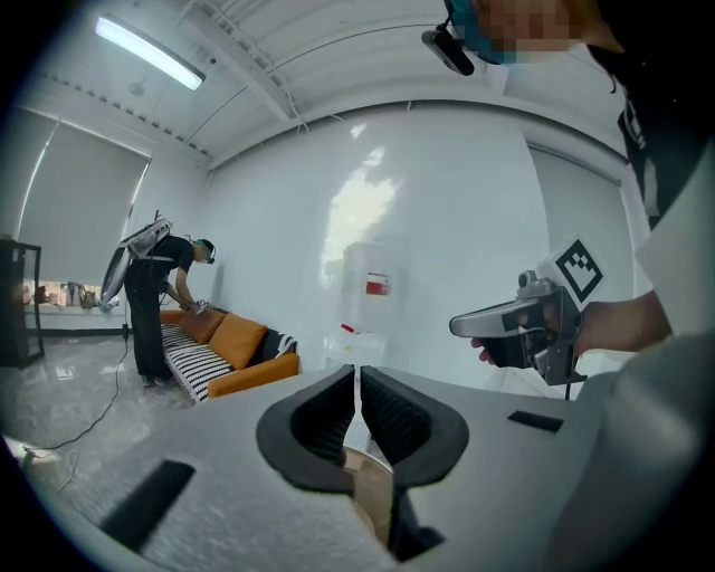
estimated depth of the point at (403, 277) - 101.7 cm
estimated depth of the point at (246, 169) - 169.1 cm
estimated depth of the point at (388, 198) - 107.8 cm
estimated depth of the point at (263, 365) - 91.6 cm
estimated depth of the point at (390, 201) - 107.2 cm
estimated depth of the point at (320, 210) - 124.7 cm
